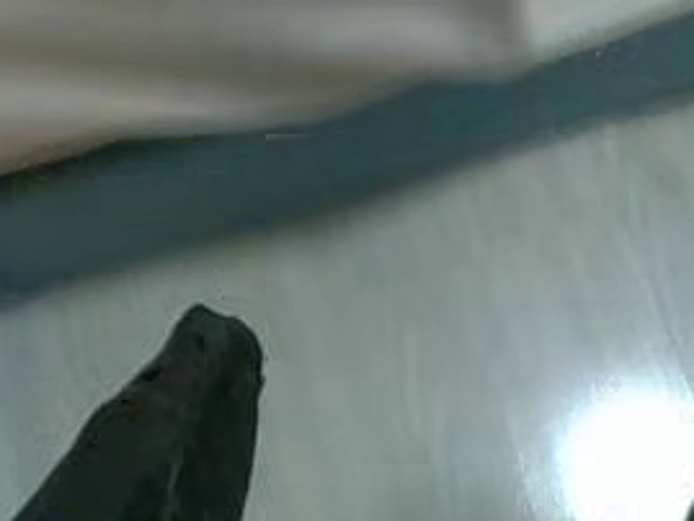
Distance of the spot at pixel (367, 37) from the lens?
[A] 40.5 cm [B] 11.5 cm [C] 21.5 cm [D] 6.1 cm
[A]
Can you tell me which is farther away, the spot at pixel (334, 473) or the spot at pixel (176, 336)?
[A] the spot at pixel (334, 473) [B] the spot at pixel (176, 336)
[A]
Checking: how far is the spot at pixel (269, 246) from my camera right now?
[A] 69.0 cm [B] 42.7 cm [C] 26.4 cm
[A]
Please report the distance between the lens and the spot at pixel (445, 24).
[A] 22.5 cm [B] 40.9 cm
[B]
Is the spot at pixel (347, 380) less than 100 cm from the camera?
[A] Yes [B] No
[A]
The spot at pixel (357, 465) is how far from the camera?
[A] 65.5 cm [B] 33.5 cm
[A]
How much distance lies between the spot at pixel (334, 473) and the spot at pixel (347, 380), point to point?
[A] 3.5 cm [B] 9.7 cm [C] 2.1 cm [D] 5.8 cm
[D]
